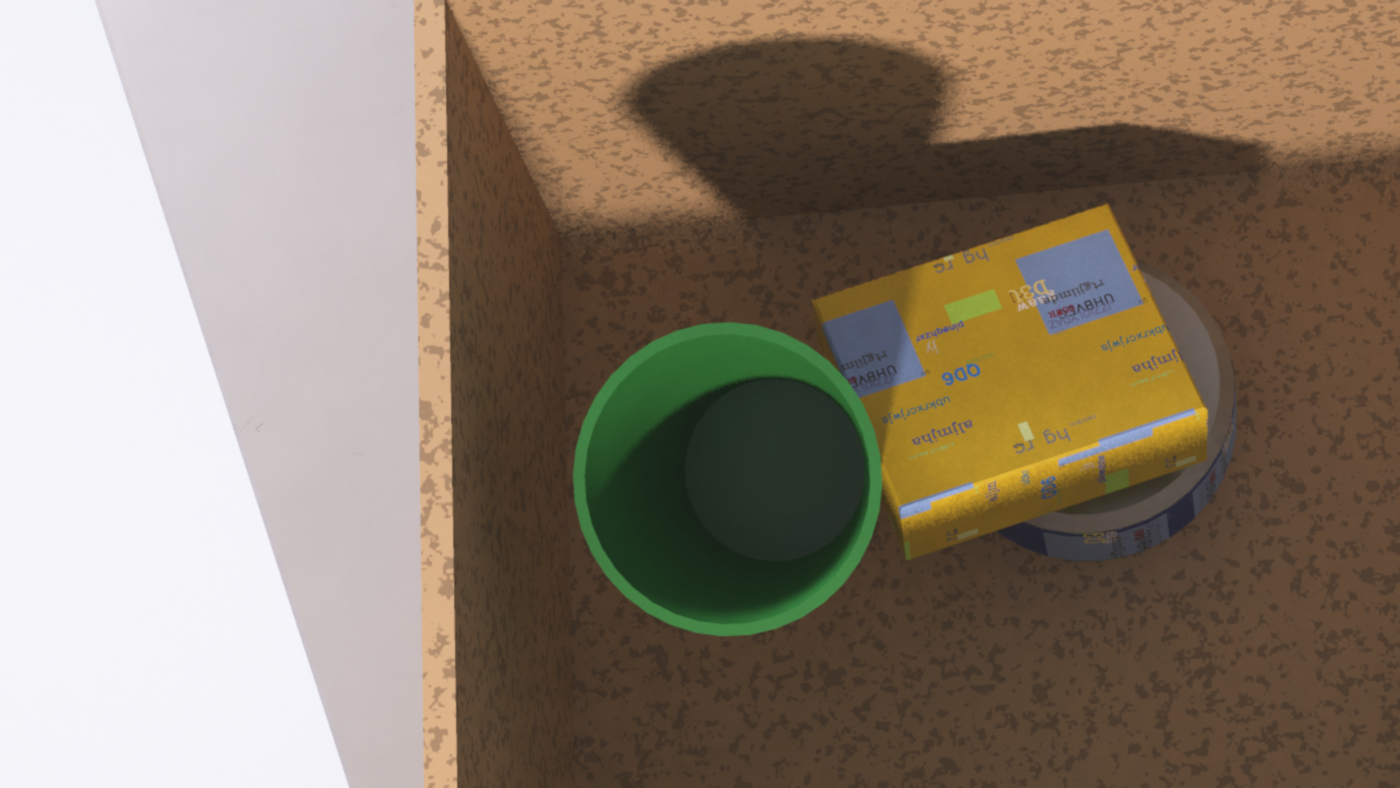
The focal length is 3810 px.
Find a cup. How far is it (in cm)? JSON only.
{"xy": [727, 479], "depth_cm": 103.8}
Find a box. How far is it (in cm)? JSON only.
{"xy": [1014, 380], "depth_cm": 104.2}
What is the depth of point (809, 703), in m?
1.10
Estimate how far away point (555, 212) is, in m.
1.14
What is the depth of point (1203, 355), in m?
1.08
